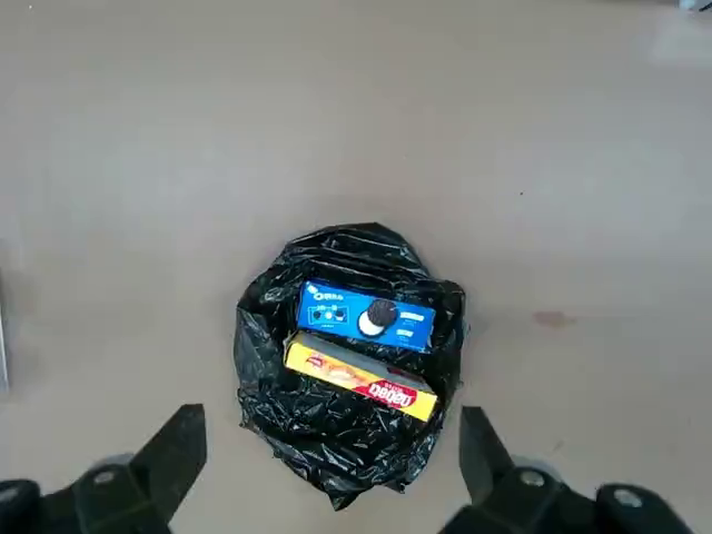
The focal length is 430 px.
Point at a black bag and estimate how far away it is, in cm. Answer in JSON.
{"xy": [345, 442], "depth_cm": 63.6}
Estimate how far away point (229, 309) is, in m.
0.627
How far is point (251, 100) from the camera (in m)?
0.592
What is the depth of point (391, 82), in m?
0.595
